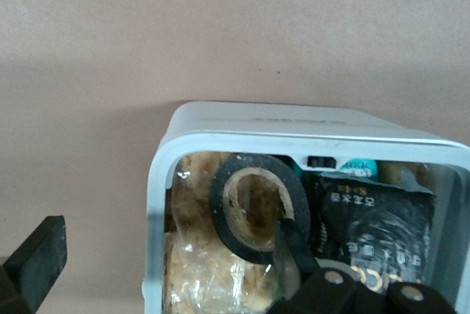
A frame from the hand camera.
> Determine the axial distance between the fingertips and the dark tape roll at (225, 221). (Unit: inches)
0.4 in
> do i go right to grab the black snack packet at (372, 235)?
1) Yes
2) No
1
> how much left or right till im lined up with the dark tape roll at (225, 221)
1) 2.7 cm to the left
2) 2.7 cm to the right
2
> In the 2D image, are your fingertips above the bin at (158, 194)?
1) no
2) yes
1
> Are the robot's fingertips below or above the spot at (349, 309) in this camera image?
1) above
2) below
1
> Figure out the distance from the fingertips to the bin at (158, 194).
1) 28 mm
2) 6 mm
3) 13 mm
1
